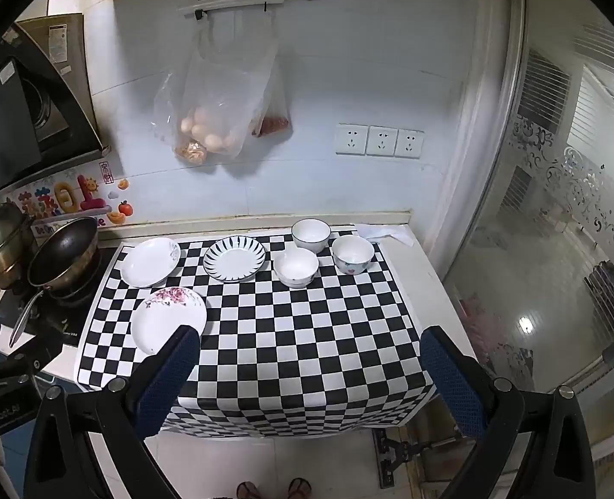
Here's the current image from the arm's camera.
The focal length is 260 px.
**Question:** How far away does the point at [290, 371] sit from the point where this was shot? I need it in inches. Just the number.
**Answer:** 19.8

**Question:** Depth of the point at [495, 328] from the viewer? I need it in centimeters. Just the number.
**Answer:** 58.6

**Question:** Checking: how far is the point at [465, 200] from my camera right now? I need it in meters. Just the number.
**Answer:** 0.654

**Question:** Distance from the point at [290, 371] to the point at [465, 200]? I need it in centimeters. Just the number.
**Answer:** 64.7

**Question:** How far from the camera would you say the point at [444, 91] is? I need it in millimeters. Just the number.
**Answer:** 577

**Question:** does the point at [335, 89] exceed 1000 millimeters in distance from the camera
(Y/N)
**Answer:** N

